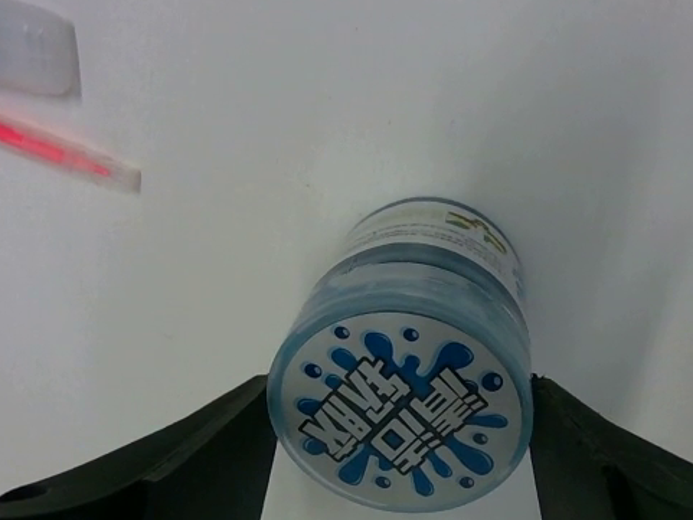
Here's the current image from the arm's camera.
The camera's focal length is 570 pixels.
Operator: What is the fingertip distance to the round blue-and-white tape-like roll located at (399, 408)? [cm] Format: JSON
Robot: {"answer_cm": 2.0}
